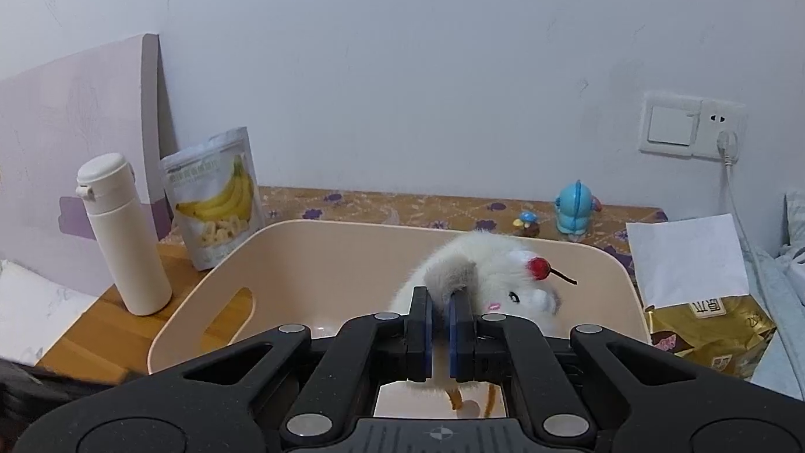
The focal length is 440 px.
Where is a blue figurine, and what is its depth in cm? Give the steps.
Position in the image: (574, 208)
Endpoints: (554, 205), (592, 216)
Apparent size = √((592 - 554)² + (216 - 205)²) = 40 px
Real size ≈ 5.0 cm
Depth = focal length · real size / apparent size = 440 · 5.0 / 40 = 55.0 cm
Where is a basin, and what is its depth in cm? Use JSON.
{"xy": [328, 255], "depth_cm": 35.8}
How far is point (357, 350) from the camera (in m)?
0.080
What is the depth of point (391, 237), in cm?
34.2
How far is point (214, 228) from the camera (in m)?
0.467
